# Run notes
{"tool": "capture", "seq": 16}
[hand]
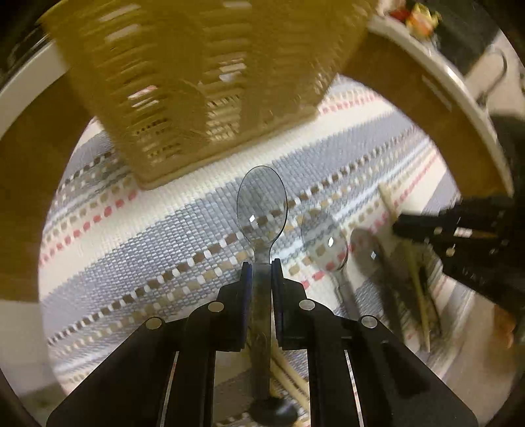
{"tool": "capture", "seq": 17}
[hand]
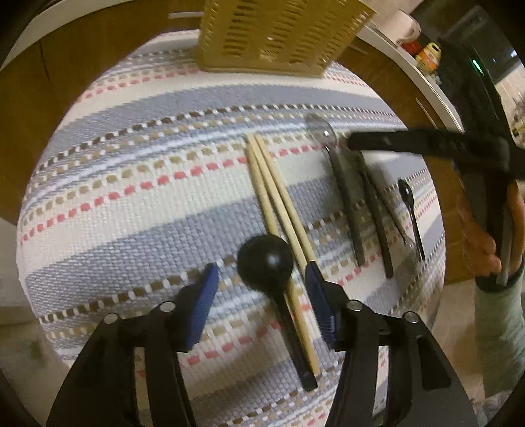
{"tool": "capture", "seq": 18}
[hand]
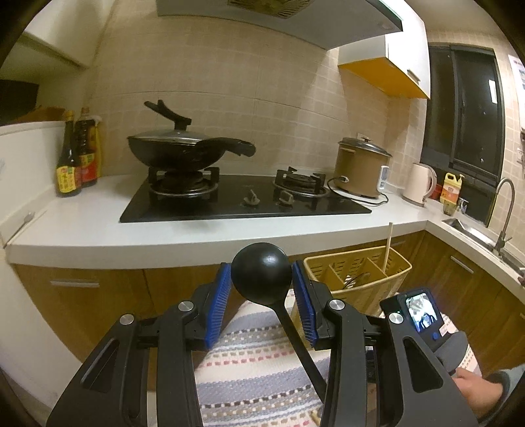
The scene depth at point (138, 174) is 0.720 m.
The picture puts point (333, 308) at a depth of 0.074 m.
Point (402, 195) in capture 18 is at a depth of 1.081 m.
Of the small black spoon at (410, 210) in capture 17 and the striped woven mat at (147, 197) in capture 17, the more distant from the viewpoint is the small black spoon.
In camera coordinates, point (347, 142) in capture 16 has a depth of 0.166 m.
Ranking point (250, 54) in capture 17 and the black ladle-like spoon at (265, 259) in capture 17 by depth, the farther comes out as point (250, 54) in capture 17.
